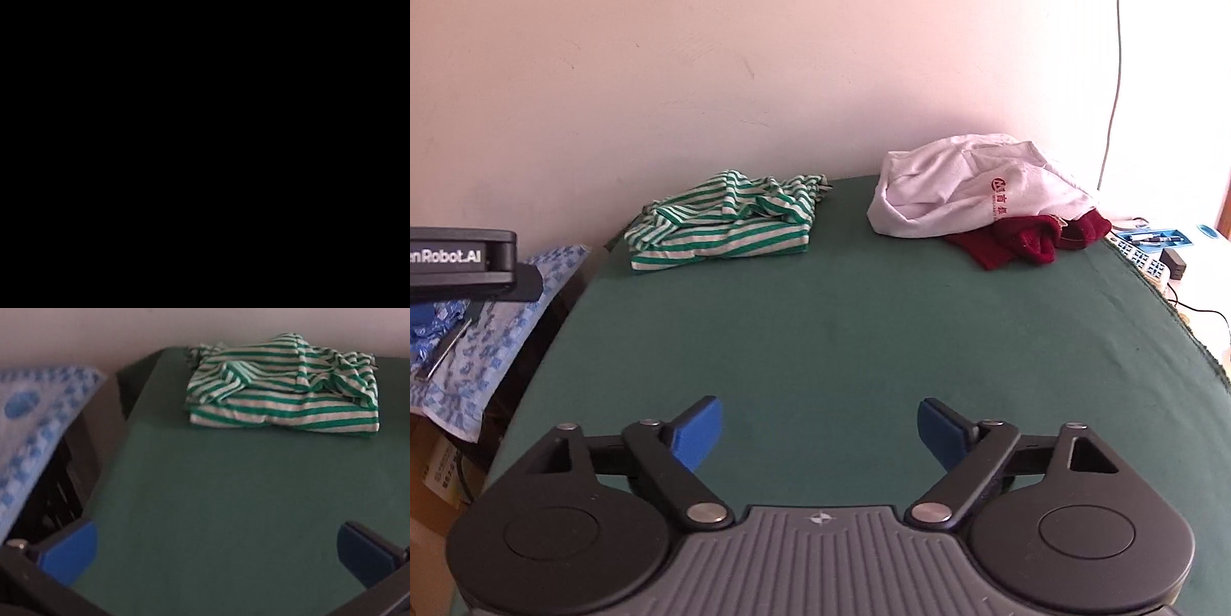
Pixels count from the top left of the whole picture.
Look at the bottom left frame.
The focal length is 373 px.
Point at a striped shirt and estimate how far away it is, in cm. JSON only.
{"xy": [284, 387], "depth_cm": 47.5}
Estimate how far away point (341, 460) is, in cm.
43.0
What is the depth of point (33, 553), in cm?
9.1
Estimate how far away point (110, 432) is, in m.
0.78
